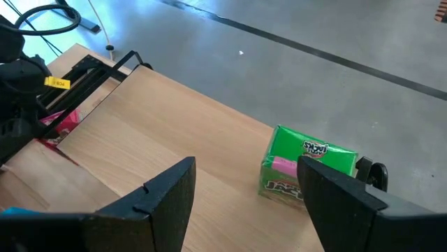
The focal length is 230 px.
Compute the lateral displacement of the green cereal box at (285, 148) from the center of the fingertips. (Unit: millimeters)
Close to 37 millimeters to the right.
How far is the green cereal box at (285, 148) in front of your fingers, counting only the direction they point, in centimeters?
I'd say 7.7 centimeters.
